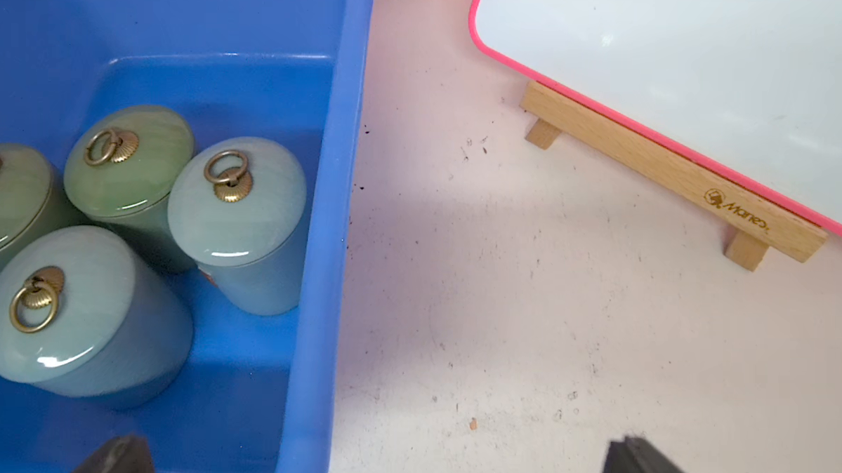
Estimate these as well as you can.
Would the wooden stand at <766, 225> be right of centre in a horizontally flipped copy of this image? no
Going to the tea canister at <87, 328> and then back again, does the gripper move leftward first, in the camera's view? yes
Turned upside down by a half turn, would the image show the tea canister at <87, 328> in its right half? yes
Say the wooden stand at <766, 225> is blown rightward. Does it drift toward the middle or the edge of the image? the edge
